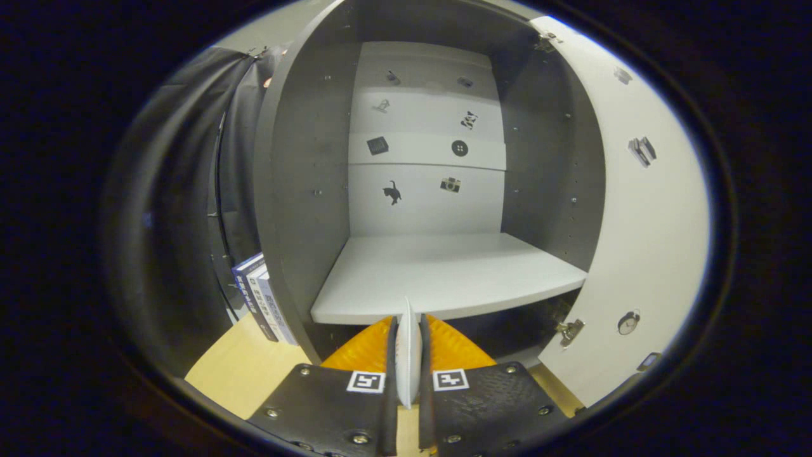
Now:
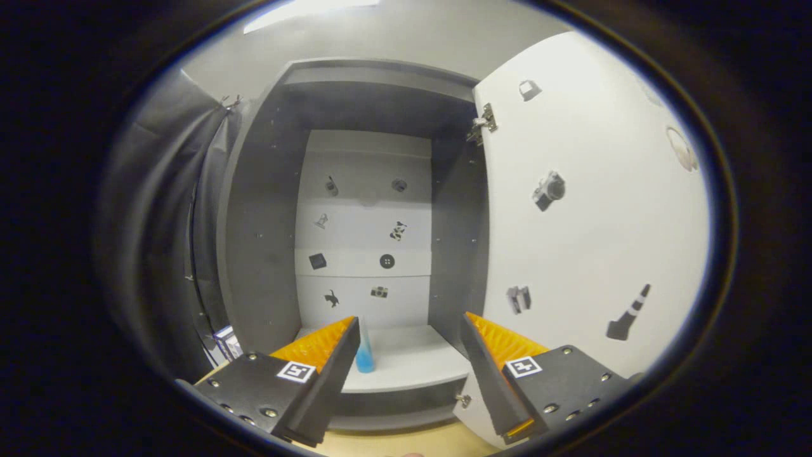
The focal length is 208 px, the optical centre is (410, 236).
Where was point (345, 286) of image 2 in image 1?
[410, 176]
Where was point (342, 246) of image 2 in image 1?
[407, 130]
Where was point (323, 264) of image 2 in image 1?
[385, 148]
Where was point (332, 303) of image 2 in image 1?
[393, 199]
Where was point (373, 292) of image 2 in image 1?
[443, 184]
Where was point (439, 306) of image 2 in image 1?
[523, 201]
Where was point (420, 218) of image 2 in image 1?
[491, 112]
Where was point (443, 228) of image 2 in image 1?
[521, 119]
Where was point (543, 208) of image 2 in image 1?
out of view
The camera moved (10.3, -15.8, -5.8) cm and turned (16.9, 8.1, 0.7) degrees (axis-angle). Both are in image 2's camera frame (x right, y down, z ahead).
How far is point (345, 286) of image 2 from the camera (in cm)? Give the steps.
Match in image 1: (410, 176)
Lens distortion: too large to triangulate
Estimated depth ≈ 49.1 cm
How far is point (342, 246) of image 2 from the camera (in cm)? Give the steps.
Match in image 1: (407, 130)
Lens distortion: too large to triangulate
Estimated depth ≈ 49.8 cm
